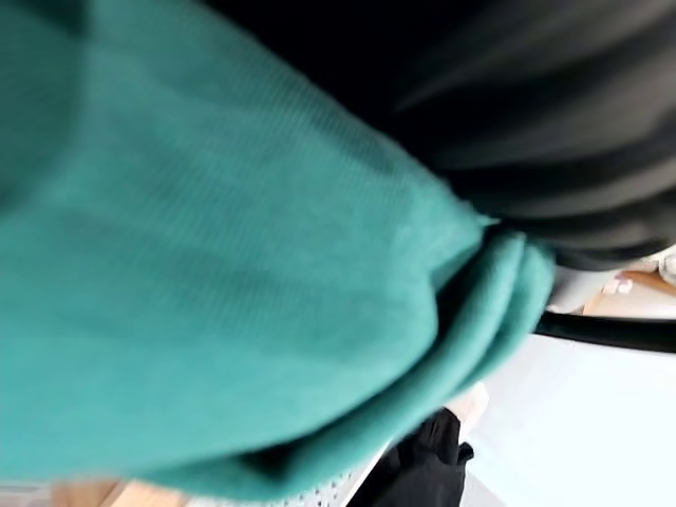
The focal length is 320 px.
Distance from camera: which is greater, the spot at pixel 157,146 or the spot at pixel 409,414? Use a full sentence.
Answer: Of the spot at pixel 157,146 and the spot at pixel 409,414, the camera is farther from the spot at pixel 409,414.
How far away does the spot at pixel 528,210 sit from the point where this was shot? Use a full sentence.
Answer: The distance between the lens and the spot at pixel 528,210 is 68 mm.
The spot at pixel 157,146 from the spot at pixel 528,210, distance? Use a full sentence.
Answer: Measured in 3D, the distance from the spot at pixel 157,146 to the spot at pixel 528,210 is 70 mm.
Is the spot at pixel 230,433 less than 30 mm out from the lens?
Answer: No.
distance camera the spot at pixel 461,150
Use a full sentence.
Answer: Measured from the camera, the spot at pixel 461,150 is 61 mm away.
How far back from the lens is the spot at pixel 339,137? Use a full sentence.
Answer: Seen from the camera, the spot at pixel 339,137 lies at a depth of 54 mm.
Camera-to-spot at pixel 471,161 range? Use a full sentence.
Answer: Relative to the camera, the spot at pixel 471,161 sits at a depth of 63 mm.
